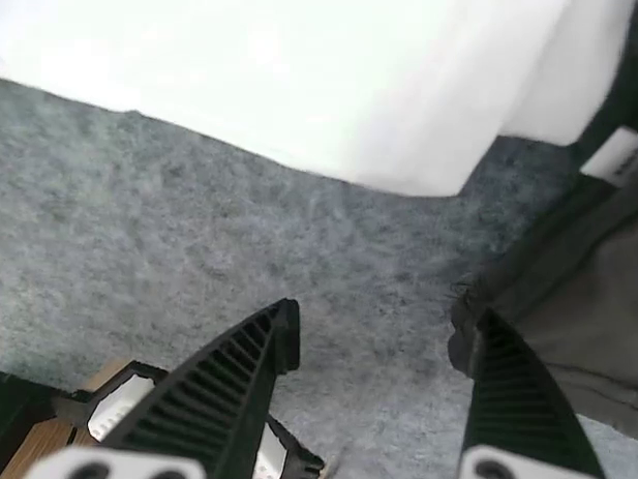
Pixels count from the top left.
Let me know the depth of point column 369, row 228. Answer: Approximately 156 millimeters
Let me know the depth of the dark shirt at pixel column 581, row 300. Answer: Approximately 123 millimeters
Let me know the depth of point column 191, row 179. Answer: Approximately 157 millimeters
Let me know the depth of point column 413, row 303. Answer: Approximately 176 millimeters
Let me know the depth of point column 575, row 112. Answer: Approximately 119 millimeters
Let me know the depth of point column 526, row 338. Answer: Approximately 133 millimeters
